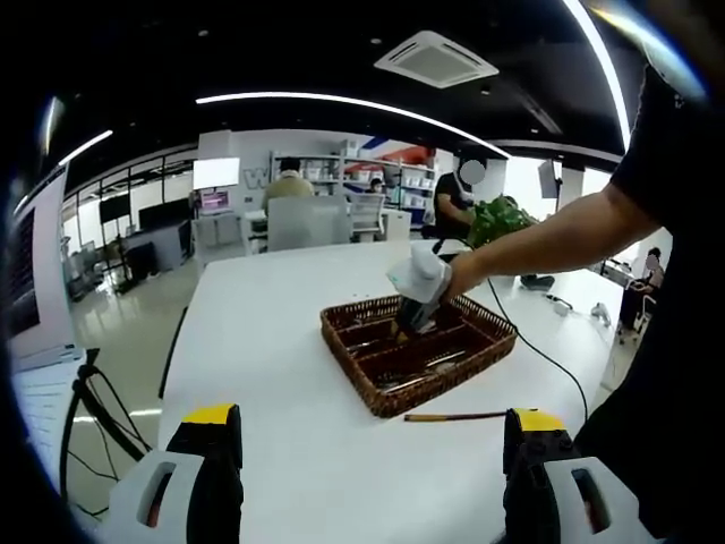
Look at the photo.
Going by depth from the camera, is point (206, 243) the nearer one relative to point (393, 95)?
Answer:
Yes
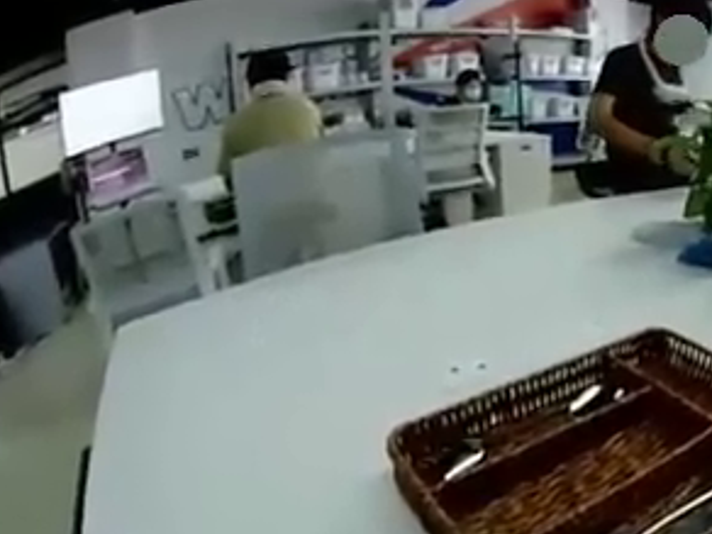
Going by depth from the camera, is point (223, 462) the nearer one relative to point (403, 84)?
Answer:
Yes
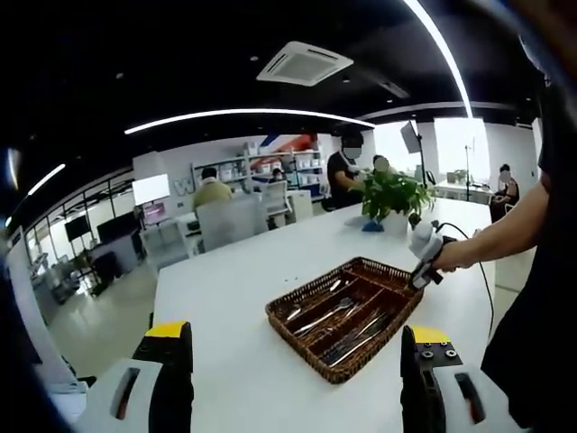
Going by depth from the camera, is point (379, 265) the nearer one relative to point (271, 197)?
Answer:
Yes
